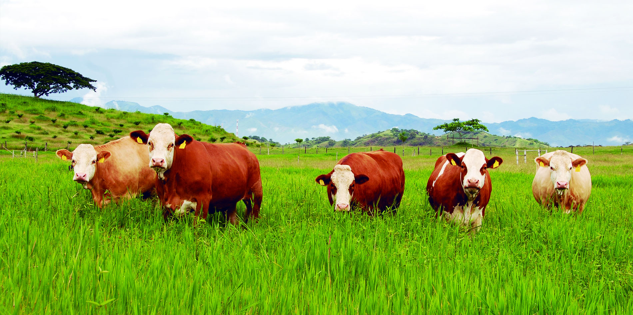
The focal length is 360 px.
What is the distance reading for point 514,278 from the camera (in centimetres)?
335

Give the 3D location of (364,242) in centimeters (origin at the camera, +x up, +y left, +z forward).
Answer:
(-103, -58, 434)

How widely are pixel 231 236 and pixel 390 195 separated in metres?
3.51

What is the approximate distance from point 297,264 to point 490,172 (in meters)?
16.4

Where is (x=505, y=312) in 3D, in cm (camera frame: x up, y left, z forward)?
(-123, -150, 284)

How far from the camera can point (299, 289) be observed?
3197mm

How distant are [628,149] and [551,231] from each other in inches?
2245

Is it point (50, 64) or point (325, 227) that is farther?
point (50, 64)

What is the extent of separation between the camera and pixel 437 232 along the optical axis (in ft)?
16.5

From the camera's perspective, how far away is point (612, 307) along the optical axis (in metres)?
3.05

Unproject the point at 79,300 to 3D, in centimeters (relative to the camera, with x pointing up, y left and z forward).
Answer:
(-103, 170, 258)

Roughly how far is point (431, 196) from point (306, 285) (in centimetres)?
445

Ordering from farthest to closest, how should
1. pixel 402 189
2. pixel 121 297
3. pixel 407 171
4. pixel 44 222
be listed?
pixel 407 171 → pixel 402 189 → pixel 44 222 → pixel 121 297

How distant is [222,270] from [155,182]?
4.63 meters

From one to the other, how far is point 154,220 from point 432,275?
12.3 ft

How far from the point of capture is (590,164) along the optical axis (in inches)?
939

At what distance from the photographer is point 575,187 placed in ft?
25.0

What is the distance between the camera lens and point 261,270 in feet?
11.6

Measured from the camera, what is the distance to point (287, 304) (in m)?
2.80

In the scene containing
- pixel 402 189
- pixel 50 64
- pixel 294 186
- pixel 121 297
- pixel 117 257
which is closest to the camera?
pixel 121 297

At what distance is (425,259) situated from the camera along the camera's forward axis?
13.2ft

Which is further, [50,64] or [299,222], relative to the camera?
[50,64]

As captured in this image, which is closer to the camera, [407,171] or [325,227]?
[325,227]
